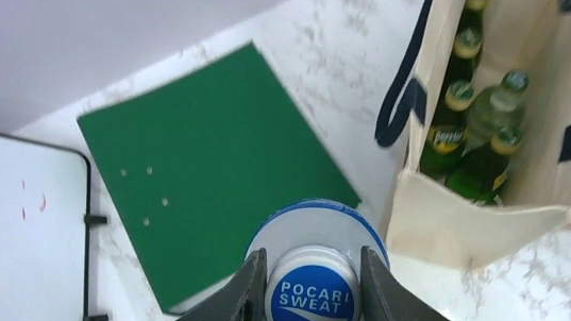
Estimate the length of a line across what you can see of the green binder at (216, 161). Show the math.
Real span ≈ 28.2 cm
Endpoints: (120, 216), (301, 114)
Apparent span = √((301 - 120)² + (216 - 114)²) = 208 px
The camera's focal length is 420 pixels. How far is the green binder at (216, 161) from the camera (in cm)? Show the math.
Distance from the camera = focal length × real span / apparent span = 420 × 28.2 / 208 = 56.9 cm
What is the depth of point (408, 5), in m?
0.712
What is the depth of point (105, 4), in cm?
57.9
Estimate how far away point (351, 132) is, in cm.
64.3
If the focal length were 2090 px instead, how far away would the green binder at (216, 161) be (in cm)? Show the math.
Distance from the camera = focal length × real span / apparent span = 2090 × 28.2 / 208 = 283.4 cm
